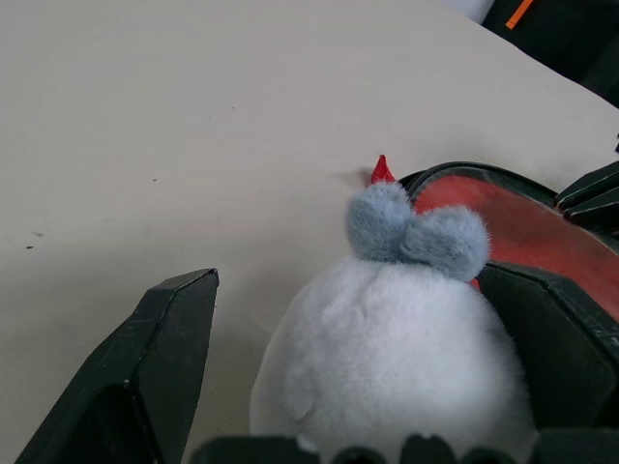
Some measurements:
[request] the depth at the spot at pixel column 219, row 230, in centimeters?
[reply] 17.0 centimeters
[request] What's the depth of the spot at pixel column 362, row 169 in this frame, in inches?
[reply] 9.3 inches
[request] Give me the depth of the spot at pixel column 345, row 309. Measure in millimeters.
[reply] 79 millimeters
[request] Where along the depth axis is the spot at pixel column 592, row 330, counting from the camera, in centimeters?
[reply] 6.3 centimeters
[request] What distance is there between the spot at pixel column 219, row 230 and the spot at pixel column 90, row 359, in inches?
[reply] 4.4 inches
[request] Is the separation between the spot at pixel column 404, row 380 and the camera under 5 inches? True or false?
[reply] true
